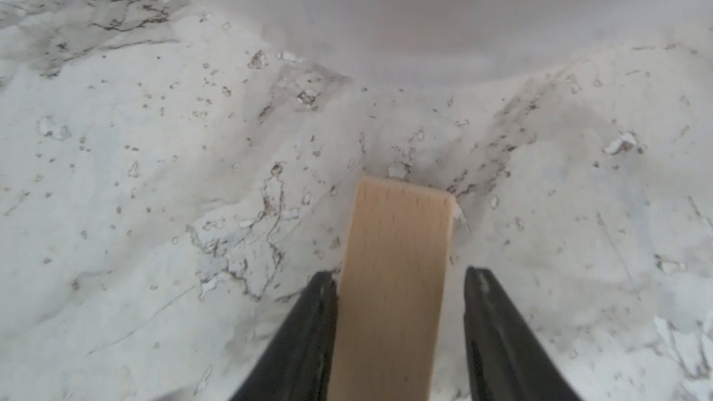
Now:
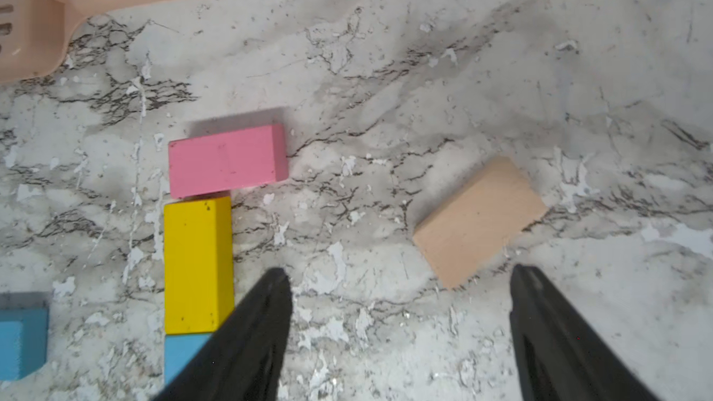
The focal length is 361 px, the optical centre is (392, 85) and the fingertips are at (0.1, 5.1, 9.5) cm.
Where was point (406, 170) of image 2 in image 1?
out of view
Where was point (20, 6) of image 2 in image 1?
out of view
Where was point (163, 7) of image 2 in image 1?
out of view
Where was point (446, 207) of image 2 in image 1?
out of view
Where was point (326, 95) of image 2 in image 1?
[249, 345]
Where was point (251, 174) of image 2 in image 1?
out of view
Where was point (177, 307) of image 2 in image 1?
out of view
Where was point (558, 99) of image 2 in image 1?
[636, 236]
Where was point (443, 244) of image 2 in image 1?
out of view
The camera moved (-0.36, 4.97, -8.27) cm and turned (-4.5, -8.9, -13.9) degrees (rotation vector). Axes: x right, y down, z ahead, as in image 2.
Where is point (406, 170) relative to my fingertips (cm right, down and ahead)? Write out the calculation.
In image 1: out of view, so can't triangulate
Estimated depth: about 19.4 cm
Right of the camera: about 0.7 cm
Down from the camera: about 4.2 cm
Offset = (right, down, depth) - fingertips = (0.7, 4.2, 19.4) - (0.1, 5.1, 9.5) = (0.6, -0.9, 9.9) cm
Would closing now pinch that exact spot? no
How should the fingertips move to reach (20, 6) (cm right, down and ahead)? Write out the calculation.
In image 1: out of view, so can't triangulate
Estimated depth: about 20.9 cm
Right of the camera: about -21.7 cm
Down from the camera: about -4.3 cm
Offset = (right, down, depth) - fingertips = (-21.7, -4.3, 20.9) - (0.1, 5.1, 9.5) = (-21.8, -9.4, 11.4) cm
Would closing now pinch that exact spot? no
